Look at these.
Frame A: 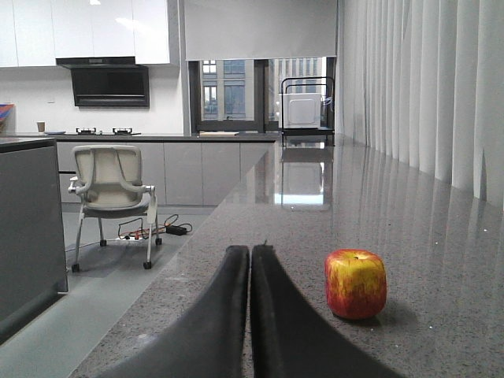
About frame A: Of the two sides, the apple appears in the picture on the right.
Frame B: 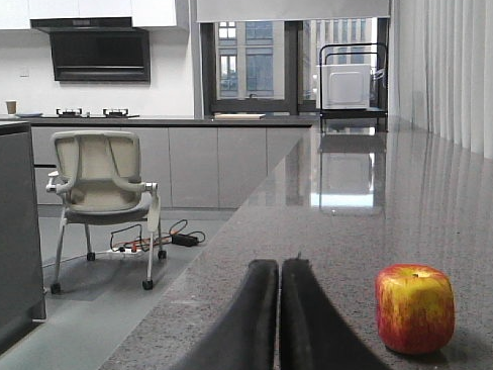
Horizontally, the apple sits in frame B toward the right.
